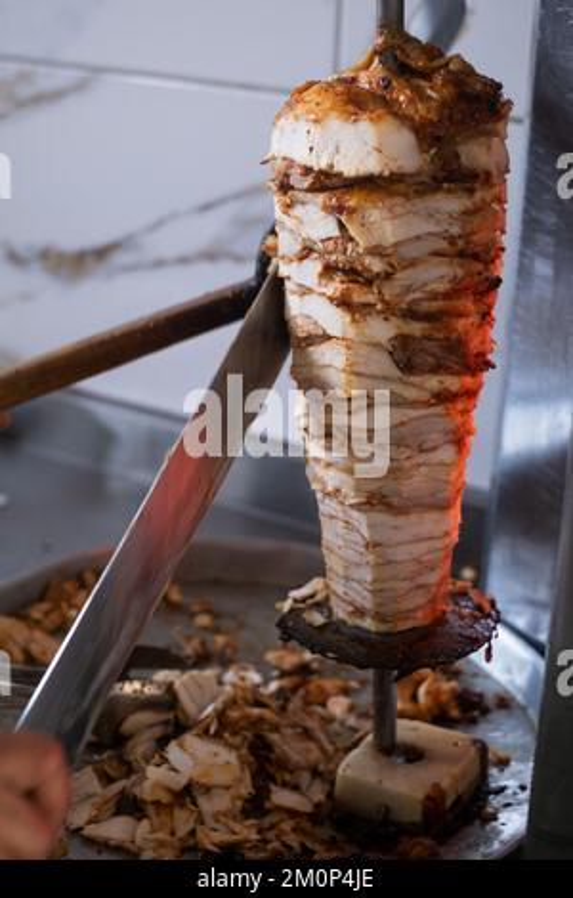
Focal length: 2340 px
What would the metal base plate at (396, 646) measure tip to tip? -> 0.6ft
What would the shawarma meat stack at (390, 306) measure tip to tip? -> 1.5ft
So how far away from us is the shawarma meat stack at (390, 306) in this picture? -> 6.0ft
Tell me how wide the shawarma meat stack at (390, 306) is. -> 0.5ft
